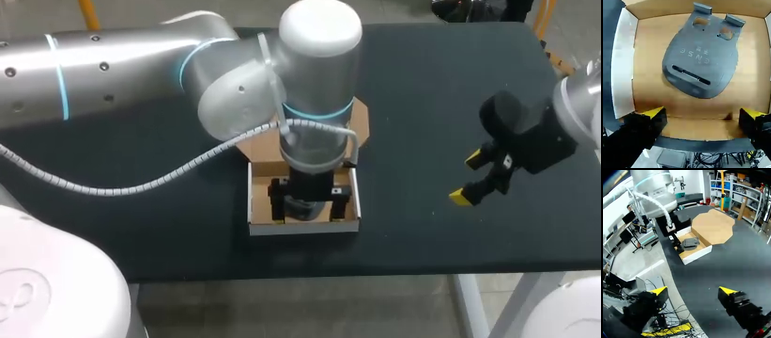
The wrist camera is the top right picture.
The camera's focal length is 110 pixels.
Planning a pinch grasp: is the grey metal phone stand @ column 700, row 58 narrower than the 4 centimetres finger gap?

no

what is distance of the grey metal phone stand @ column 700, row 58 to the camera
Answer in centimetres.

~10.3 centimetres

